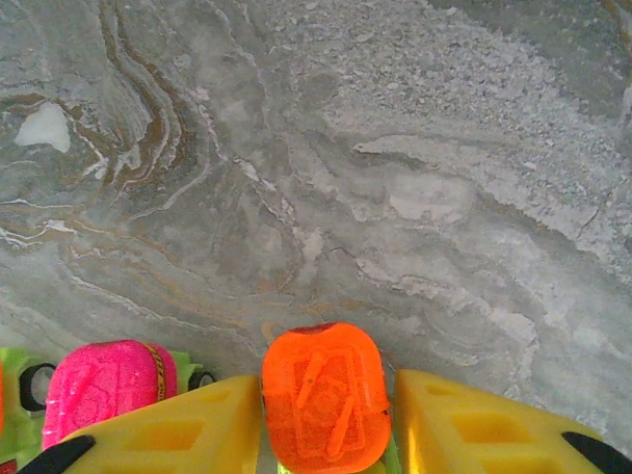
Estimate the distance from the camera to the orange-topped toy truck located at (324, 404). About 7.8 cm.
Which is closer to the camera if you compare the surface at (116, 321) and the surface at (81, 421)? The surface at (81, 421).
What's the camera-distance offset of the surface at (509, 148) beyond the surface at (120, 440)? About 5.6 cm.
how far away is the orange-topped toy truck located at (324, 404) from the surface at (120, 440) About 3.5 cm.
I want to know how far the surface at (462, 267) is from the camera. About 11.4 cm.
What's the z-distance of the surface at (108, 150) from the camera? About 13.8 cm.
So is the surface at (393, 30) further from the camera than 7 cm, would you say? Yes or no? Yes.
